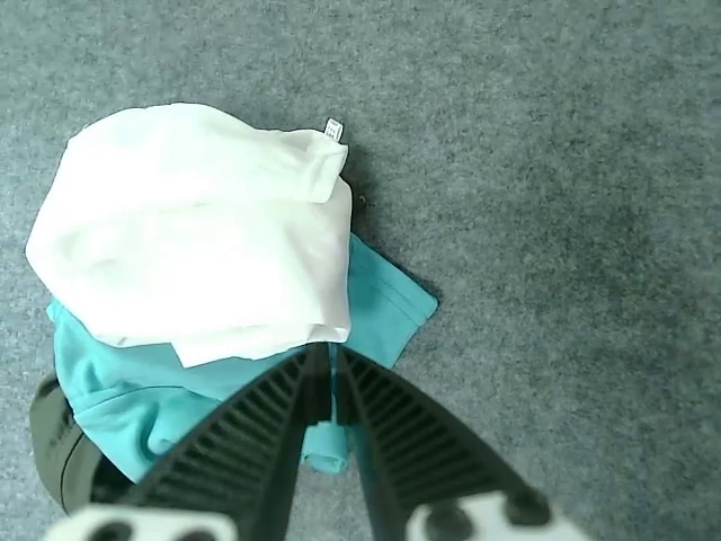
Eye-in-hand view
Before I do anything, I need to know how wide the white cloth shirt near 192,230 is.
14.6 centimeters

